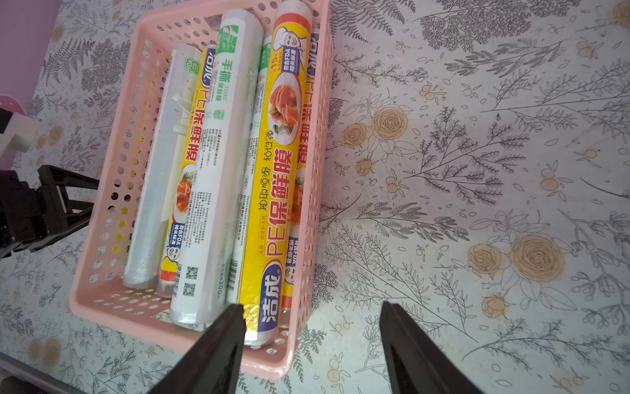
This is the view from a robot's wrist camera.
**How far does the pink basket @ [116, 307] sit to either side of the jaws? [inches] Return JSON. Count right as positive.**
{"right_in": -8.3}

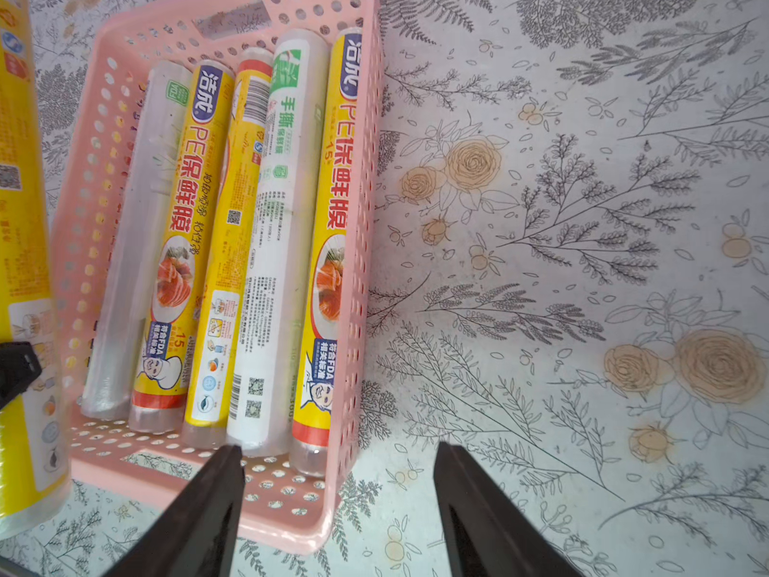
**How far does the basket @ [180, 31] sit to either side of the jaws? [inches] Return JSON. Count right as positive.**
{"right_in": -5.4}

